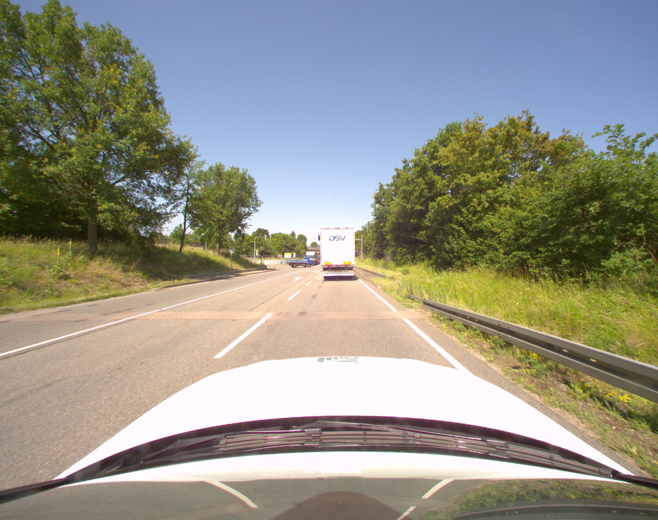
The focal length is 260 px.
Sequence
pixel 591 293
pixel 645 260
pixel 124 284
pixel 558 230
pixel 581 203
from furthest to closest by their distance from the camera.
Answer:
pixel 124 284
pixel 558 230
pixel 581 203
pixel 645 260
pixel 591 293

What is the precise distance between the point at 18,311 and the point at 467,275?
17099mm

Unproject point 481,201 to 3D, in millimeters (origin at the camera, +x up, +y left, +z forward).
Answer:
(3012, -7940, 13177)

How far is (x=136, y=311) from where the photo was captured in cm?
798

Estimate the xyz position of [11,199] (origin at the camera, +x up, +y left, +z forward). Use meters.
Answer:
(4.41, 23.39, 19.50)

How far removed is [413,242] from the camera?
25.9 metres

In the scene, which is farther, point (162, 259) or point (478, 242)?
point (162, 259)

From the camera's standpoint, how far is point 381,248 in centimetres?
3713

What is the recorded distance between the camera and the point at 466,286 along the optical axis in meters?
9.85

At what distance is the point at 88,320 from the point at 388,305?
8.43 metres

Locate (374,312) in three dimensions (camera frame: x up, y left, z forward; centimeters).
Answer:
(-146, -130, 723)

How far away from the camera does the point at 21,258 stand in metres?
13.3

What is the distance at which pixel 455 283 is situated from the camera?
11603 millimetres

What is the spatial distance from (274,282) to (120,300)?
8.71m

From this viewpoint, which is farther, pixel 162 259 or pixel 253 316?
pixel 162 259

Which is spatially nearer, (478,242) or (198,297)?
(198,297)

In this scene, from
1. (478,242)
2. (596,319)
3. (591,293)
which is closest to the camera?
(596,319)

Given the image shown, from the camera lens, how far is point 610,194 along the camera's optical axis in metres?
6.25

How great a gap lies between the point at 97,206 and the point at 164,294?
9.43 metres

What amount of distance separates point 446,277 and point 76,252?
22.3 metres

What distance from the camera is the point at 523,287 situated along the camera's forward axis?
720 cm

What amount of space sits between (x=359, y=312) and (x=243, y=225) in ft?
101

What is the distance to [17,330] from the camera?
19.8 feet
